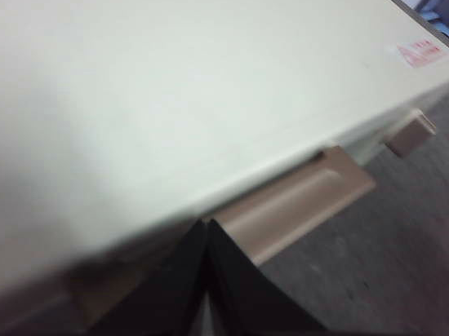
<question>Work out how far left or right the beige handle at 267,219 is from the claw.</question>
<answer>22 mm to the right</answer>
<question>In the approach direction, what's the distance between the fingertips and the beige handle at 267,219?</question>
<answer>about 17 mm</answer>
